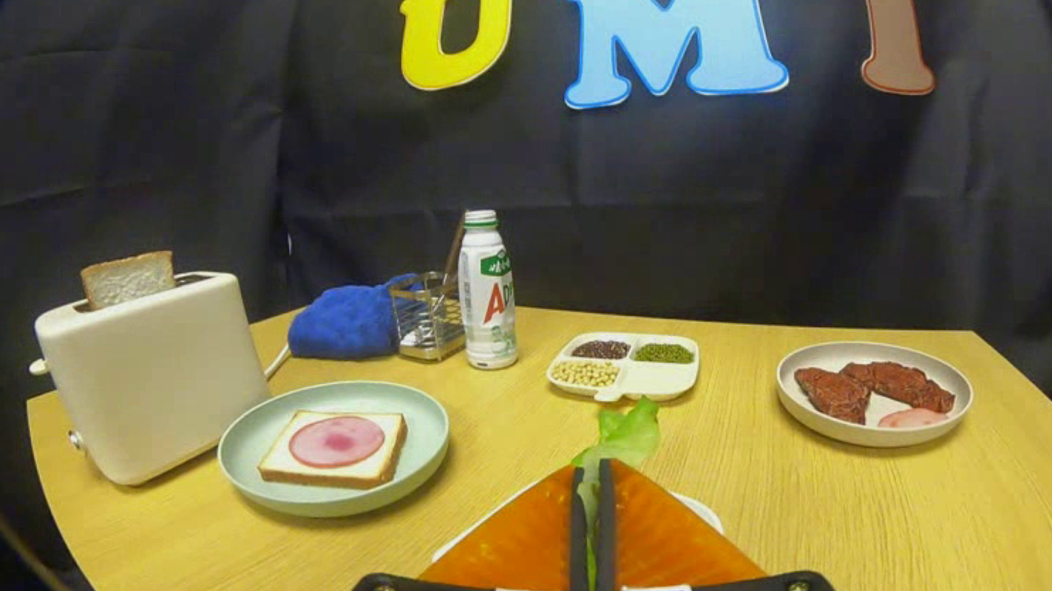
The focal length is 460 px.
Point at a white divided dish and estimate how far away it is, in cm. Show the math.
Pixel: (655, 381)
Edge pixels: (547, 367), (699, 367)
Apparent size = 699 − 547 = 152 px
Real size ≈ 16.8 cm
Distance = focal length × real size / apparent size = 460 × 16.8 / 152 = 50.8 cm
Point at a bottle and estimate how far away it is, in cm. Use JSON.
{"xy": [485, 268], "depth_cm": 50.9}
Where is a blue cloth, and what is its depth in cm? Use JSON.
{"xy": [339, 328], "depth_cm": 54.5}
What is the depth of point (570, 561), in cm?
8.3
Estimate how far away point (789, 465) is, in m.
0.314
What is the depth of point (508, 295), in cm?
53.4
